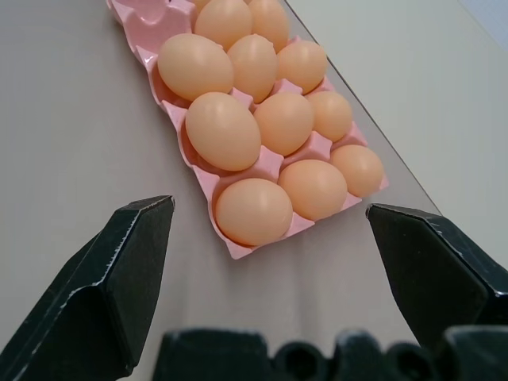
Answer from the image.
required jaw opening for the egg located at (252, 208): 4.3 centimetres
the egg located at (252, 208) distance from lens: 16.9 centimetres
